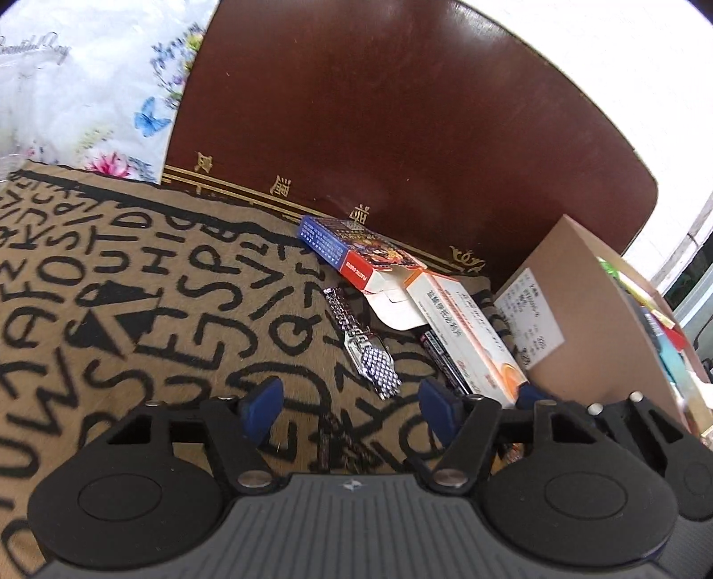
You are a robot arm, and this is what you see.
I need to know: is point 80,189 over 80 millimeters from the camera? Answer yes or no. yes
Need depth of point 360,237 from the camera. A rough figure will do. 259 millimeters
How far away from the viewer does point 526,87 sit? A rough figure will do. 204 millimeters
Estimate the distance between the camera and point 248,46. A rough figure will do. 189 millimeters
Range to point 163,56? A rough figure will do. 181 millimeters
How far does the camera sit from point 182,319? A rough figure will do. 178 millimeters
How far is point 452,95 from where the picture was taken? A rough figure will do. 218 millimeters
Judging from the image, how far is point 182,319 from point 452,95? A rough figure will do. 254 millimeters
